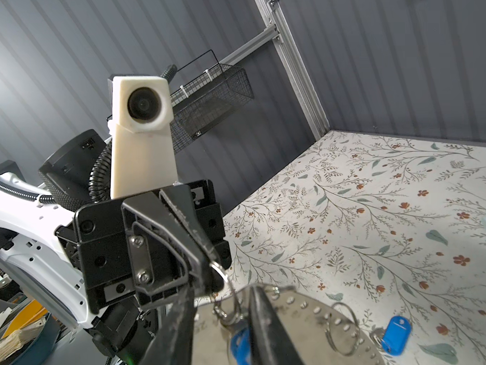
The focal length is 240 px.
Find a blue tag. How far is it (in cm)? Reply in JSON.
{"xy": [399, 329], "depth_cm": 30.6}
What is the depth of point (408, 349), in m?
0.290
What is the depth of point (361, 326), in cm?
33.5
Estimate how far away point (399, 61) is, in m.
0.534
